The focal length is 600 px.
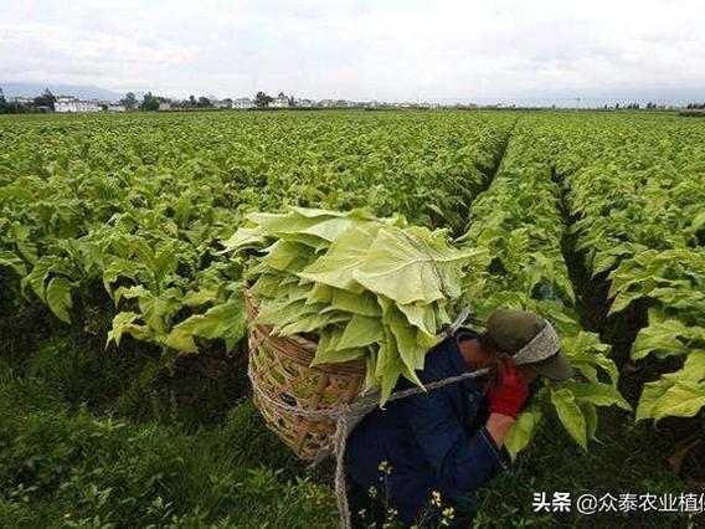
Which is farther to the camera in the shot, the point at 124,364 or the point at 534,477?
the point at 124,364

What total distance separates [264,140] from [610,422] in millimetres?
12865

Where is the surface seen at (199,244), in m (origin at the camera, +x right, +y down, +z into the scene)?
(-1.30, -0.17, 5.10)

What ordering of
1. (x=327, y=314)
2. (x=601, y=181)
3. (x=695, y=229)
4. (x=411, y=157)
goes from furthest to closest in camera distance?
(x=411, y=157), (x=601, y=181), (x=695, y=229), (x=327, y=314)

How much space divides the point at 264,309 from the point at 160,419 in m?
1.84

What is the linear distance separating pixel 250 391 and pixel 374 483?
1501 millimetres

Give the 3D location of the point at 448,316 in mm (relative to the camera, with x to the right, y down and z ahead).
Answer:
(402, 215, 2501)

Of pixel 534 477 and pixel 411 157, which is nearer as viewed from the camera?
pixel 534 477

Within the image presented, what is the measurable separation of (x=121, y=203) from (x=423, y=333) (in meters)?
4.62

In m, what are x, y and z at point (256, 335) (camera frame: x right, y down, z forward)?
(-0.43, 0.32, 2.67)

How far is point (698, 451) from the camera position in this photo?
3.56 metres

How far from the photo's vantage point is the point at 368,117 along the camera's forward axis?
137 feet

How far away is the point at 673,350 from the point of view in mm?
3247

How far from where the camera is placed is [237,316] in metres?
3.55

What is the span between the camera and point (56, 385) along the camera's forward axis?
420 centimetres

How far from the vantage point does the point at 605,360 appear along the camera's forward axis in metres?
2.99

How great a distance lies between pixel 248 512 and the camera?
293cm

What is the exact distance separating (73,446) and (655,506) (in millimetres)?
3135

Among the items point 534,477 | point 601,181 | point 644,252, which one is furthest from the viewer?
point 601,181

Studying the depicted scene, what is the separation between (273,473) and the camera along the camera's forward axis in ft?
11.1

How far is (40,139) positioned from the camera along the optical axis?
1480cm

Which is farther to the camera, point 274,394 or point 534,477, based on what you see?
point 534,477

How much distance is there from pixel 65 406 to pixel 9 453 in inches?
28.2
